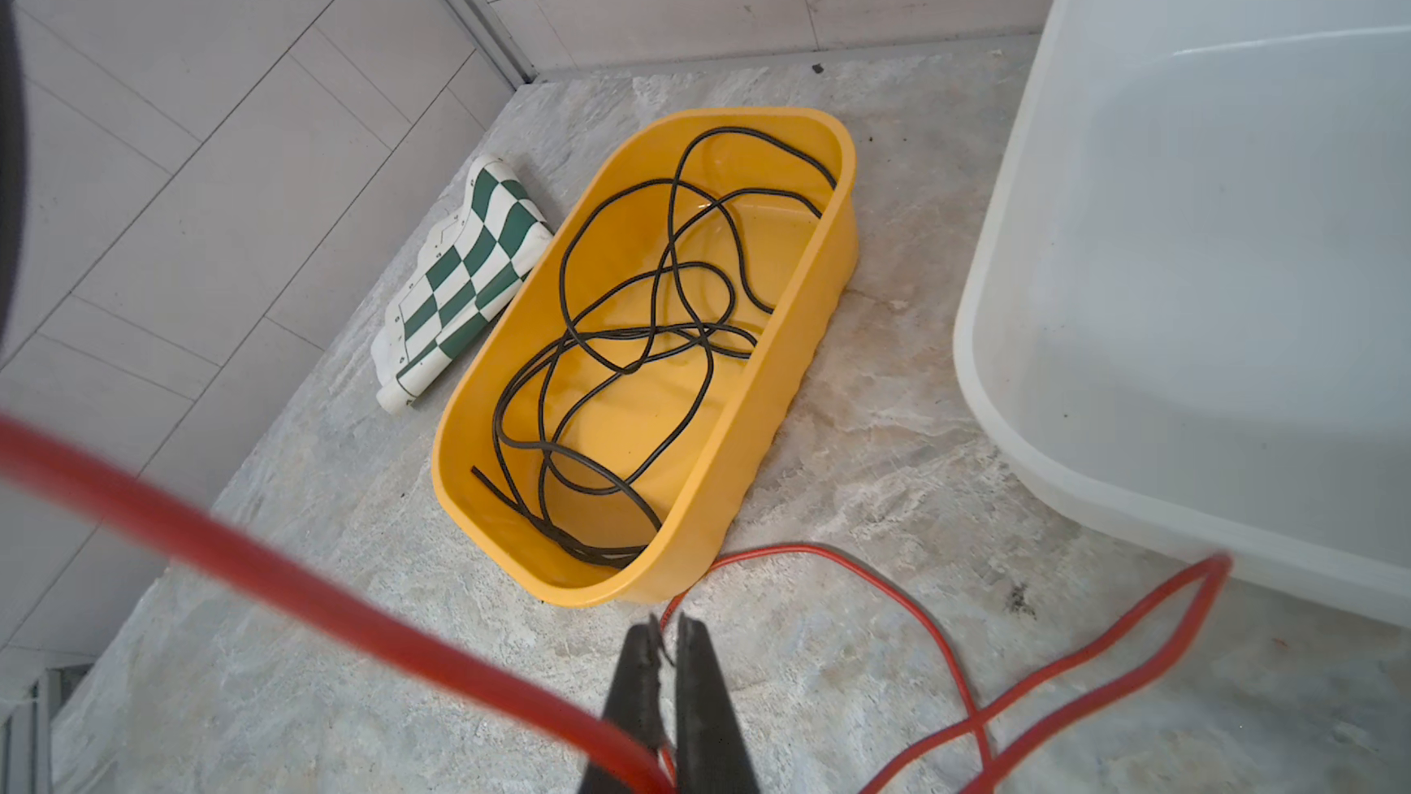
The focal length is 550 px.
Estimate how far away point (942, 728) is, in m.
0.187
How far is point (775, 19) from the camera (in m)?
0.433
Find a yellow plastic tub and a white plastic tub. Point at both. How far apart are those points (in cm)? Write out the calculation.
Yellow plastic tub: at (696, 480), depth ~ 20.2 cm
White plastic tub: at (1216, 335), depth ~ 20.1 cm
Offset across the image ~ 19.8 cm
Depth offset = 20.2 - 20.1 = 0.1 cm
Distance = sqrt(offset across the image**2 + depth offset**2) = sqrt(19.8**2 + 0.1**2) = 19.8 cm
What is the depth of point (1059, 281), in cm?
23.6
